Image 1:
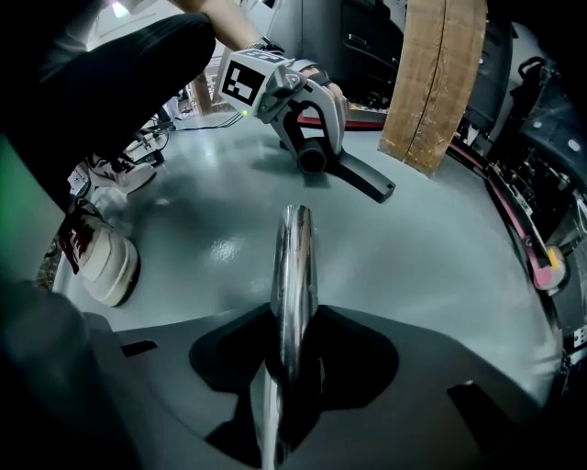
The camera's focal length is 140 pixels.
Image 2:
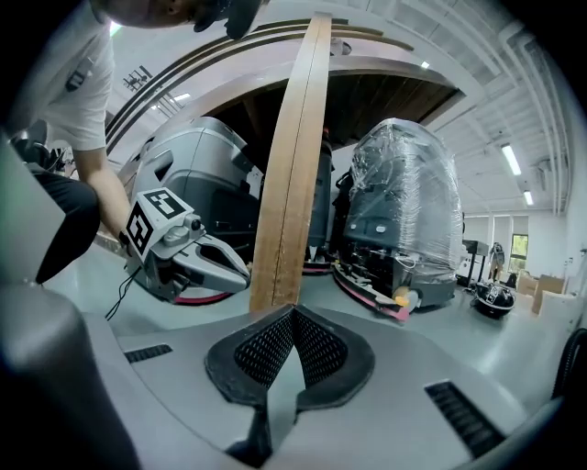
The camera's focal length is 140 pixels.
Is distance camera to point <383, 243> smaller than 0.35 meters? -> no
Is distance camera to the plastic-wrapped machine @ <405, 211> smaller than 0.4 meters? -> no
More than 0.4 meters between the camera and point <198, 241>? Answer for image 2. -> no
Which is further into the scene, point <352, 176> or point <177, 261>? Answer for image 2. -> point <352, 176>
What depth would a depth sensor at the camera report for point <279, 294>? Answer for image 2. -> approx. 0.411 meters
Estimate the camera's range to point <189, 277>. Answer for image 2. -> approx. 0.153 meters
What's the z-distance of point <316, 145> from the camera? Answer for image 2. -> approx. 0.387 meters
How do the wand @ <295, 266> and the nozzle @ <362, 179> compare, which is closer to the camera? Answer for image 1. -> the wand
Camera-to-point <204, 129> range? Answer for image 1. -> approx. 0.518 meters
